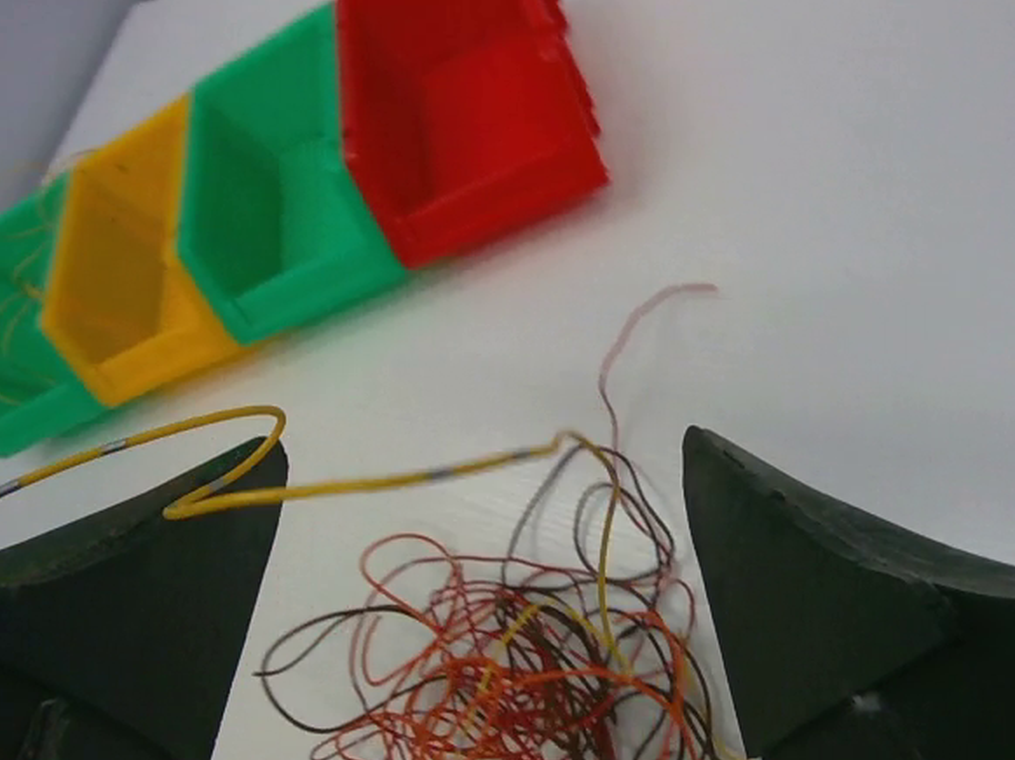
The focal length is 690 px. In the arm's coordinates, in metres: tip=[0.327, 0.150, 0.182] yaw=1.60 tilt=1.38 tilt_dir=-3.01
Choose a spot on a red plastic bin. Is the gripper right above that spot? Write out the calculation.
Red plastic bin: pixel (470, 117)
Spot straight below the gripper: (681, 568)
Error right in the picture: about -0.090 m
Error up in the picture: about 0.275 m
Picture right, in the arm's axes = (cos(yaw), sin(yaw)) = (cos(1.60), sin(1.60)) = (-0.029, 1.000)
Picture up, in the arm's axes = (-sin(yaw), cos(yaw)) = (-1.000, -0.029)
Move = error right * picture right + error up * picture up = -0.090 * (-0.029, 1.000) + 0.275 * (-1.000, -0.029) = (-0.272, -0.098) m
Goal = tip + move = (0.327, 0.150) + (-0.272, -0.098) = (0.055, 0.052) m
Distance to move = sqrt((-0.272)^2 + (-0.098)^2) = 0.289 m
Lined up (within 0.02 m)? 0.289 >= 0.02, so no
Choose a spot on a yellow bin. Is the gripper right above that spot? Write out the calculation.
Yellow bin: pixel (128, 318)
Spot straight below the gripper: (681, 568)
Error right in the picture: about -0.351 m
Error up in the picture: about 0.196 m
Picture right, in the arm's axes = (cos(yaw), sin(yaw)) = (cos(1.60), sin(1.60)) = (-0.029, 1.000)
Picture up, in the arm's axes = (-sin(yaw), cos(yaw)) = (-1.000, -0.029)
Move = error right * picture right + error up * picture up = -0.351 * (-0.029, 1.000) + 0.196 * (-1.000, -0.029) = (-0.186, -0.357) m
Goal = tip + move = (0.327, 0.150) + (-0.186, -0.357) = (0.141, -0.207) m
Distance to move = sqrt((-0.186)^2 + (-0.357)^2) = 0.403 m
Lined up (within 0.02 m)? 0.403 >= 0.02, so no
